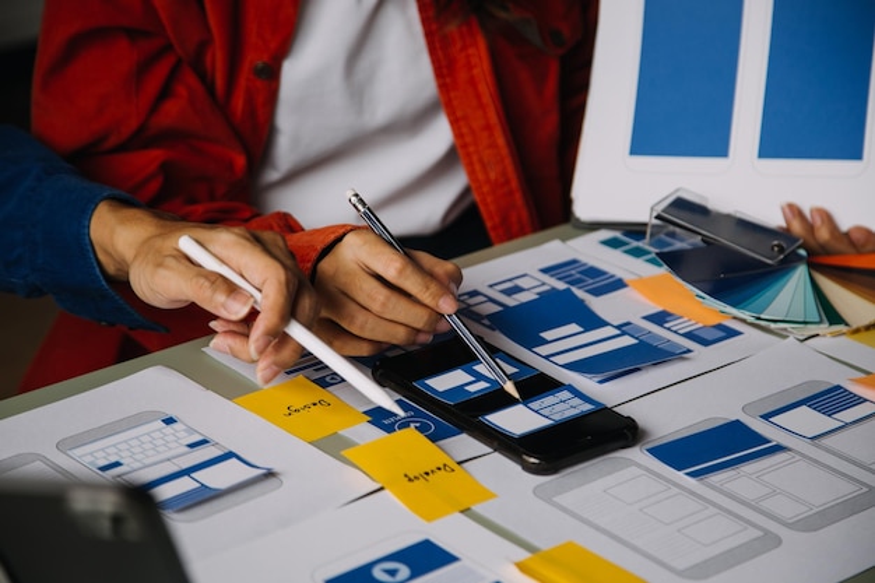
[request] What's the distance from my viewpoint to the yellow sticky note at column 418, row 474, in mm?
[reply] Around 891 mm.
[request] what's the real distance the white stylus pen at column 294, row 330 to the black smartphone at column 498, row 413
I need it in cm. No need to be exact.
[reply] Best guess: 12 cm.
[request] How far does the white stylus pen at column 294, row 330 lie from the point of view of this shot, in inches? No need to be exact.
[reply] Looks like 38 in.
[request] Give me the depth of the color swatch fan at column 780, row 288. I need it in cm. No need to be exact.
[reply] Depth: 109 cm.
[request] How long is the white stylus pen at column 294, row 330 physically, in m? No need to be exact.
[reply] It's 0.15 m long.
